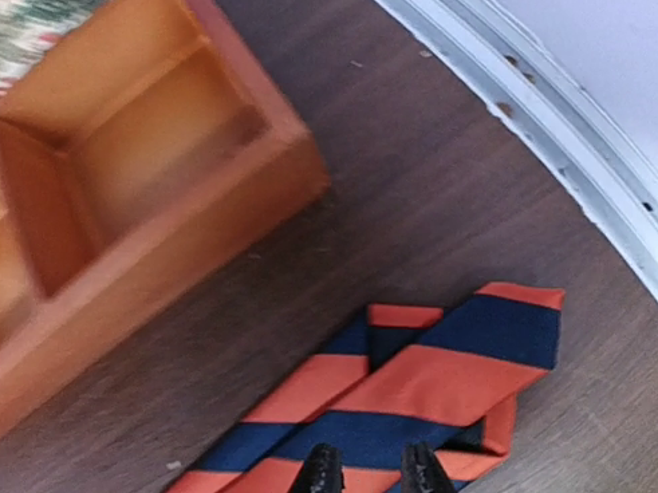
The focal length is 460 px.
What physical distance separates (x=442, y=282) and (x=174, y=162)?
0.107 meters

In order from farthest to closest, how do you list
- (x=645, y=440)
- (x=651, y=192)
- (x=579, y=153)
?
(x=651, y=192) → (x=579, y=153) → (x=645, y=440)

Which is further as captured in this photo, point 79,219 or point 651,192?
point 651,192

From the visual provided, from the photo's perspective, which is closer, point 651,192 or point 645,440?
point 645,440

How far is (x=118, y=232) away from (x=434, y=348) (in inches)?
4.87

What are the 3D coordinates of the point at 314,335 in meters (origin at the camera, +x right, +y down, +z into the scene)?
(-0.005, 0.030, 0.151)

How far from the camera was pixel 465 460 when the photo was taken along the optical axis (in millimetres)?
132

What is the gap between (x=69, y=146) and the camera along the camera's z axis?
0.565 feet

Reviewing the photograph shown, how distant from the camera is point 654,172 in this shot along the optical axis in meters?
0.186

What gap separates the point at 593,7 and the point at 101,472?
0.283 meters

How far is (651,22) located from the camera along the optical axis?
0.427 ft

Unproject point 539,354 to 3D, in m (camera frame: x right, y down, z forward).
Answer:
(0.068, 0.036, 0.135)

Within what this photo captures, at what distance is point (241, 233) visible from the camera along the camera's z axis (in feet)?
0.470

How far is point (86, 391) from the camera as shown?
16.0cm

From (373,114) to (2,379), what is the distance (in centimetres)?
15.7

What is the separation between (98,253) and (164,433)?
0.072 m

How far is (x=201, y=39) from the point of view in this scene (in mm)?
168

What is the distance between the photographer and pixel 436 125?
0.156m

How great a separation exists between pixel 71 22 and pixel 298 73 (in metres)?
0.088

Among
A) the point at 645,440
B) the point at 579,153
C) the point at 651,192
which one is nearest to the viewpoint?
the point at 645,440

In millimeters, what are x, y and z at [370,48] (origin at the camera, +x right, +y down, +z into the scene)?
(15, -77, 165)

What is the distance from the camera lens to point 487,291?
143mm
